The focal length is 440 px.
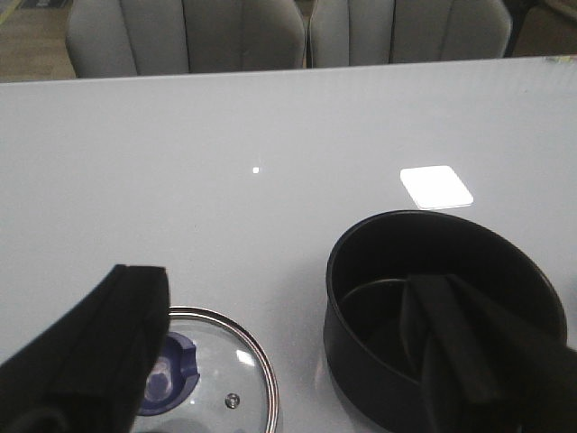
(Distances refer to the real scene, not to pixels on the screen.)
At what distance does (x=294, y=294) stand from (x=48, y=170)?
1.156ft

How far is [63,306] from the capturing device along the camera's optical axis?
403 millimetres

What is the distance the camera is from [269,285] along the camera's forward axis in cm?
42.9

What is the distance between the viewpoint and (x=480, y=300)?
90 mm

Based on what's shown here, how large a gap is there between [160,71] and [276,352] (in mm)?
813

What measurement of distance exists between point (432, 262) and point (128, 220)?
1.059 feet

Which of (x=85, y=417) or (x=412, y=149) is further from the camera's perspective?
(x=412, y=149)

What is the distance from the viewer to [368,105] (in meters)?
0.719

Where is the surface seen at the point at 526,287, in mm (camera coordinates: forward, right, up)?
(346, 184, -70)

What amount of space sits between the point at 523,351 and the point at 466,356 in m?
0.010

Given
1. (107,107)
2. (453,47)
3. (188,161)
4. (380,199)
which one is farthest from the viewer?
(453,47)

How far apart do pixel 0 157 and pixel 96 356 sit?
0.601 m

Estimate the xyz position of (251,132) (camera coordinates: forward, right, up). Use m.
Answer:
(0.642, -0.054, 0.093)

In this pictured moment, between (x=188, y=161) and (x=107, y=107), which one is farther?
(x=107, y=107)

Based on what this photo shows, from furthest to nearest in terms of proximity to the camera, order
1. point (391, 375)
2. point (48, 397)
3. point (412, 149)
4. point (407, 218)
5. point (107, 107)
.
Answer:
1. point (107, 107)
2. point (412, 149)
3. point (407, 218)
4. point (391, 375)
5. point (48, 397)

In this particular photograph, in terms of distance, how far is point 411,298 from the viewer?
101 mm

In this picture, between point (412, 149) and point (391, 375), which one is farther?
point (412, 149)

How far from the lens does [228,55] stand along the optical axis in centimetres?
102.6

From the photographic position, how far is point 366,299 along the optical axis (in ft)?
1.362

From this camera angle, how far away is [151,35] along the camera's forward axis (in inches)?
38.22

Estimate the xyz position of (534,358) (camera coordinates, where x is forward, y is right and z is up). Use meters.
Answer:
(0.072, 0.039, -0.026)

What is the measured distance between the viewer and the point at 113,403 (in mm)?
72

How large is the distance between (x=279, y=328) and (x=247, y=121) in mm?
361
